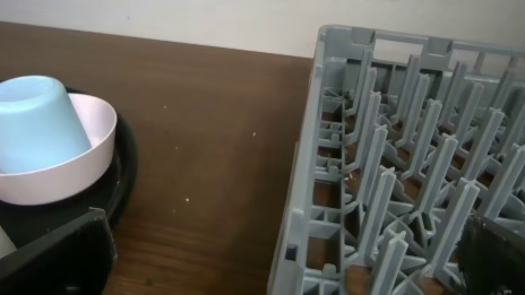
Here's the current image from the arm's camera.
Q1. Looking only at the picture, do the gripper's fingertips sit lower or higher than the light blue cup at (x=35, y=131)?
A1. lower

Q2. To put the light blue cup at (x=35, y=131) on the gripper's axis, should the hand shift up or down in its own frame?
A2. down

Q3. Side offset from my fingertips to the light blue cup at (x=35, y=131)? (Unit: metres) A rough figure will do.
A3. left by 0.20 m

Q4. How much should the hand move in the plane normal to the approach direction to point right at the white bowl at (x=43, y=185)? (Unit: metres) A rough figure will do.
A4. left by 0.19 m, then down by 0.11 m

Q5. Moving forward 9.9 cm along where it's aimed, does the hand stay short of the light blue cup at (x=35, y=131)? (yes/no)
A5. yes

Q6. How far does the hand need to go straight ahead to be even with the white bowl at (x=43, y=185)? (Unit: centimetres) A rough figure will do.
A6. 16 cm

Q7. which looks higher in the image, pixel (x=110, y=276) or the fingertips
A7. the fingertips

